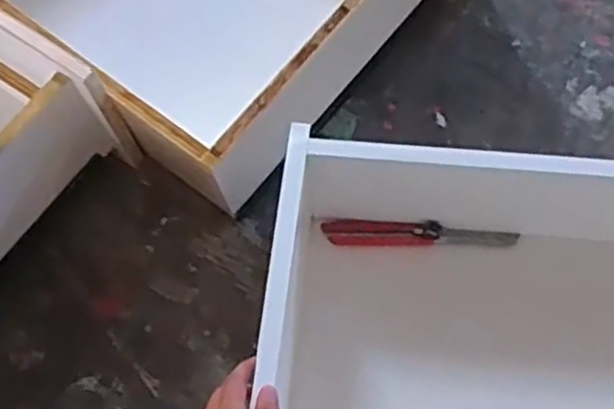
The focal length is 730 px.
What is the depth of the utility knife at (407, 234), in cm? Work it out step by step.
Edges: (321, 232), (518, 233)
Physical span across the line of sight ~ 24.0 cm
Span in pixels = sqrt((518 - 321)**2 + (233 - 232)**2) = 197 px
Distance = focal length * physical span / span in pixels = 730 * 24.0 / 197 = 88.9 cm
